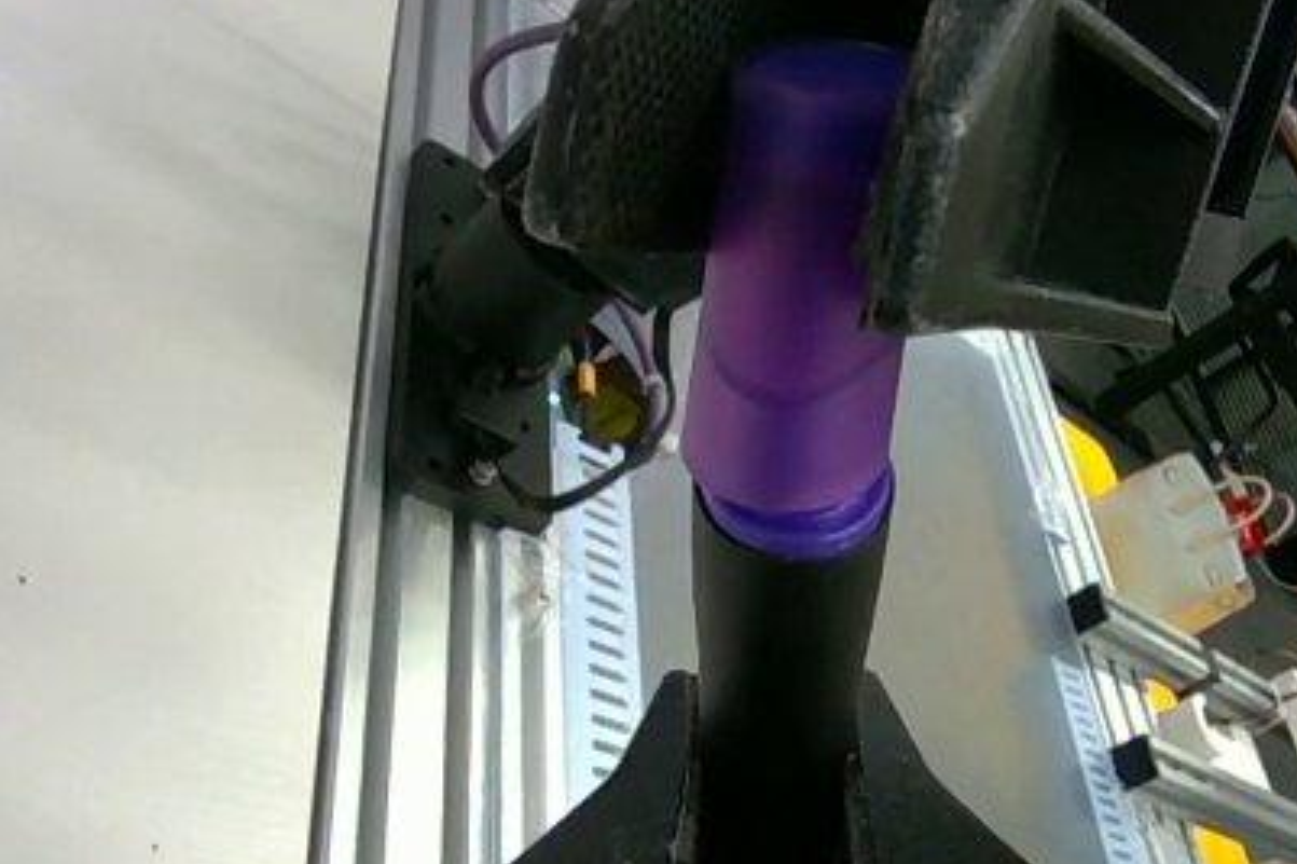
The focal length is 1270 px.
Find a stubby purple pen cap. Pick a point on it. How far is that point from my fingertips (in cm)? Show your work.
Where the fingertips would meet: pixel (770, 697), depth ≈ 14.9 cm
Stubby purple pen cap: pixel (790, 389), depth ≈ 8.9 cm
Ahead = object depth - fingertip depth = 8.9 - 14.9 = -6.0 cm
Right of the fingertips ≈ 0.2 cm
Down from the fingertips ≈ -2.9 cm
Distance = √(ahead² + right² + down²) = √((-6.0)² + 0.2² + (-2.9)²) = 6.7 cm
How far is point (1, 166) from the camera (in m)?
0.413
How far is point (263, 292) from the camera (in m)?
0.471
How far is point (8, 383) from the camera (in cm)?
37.7
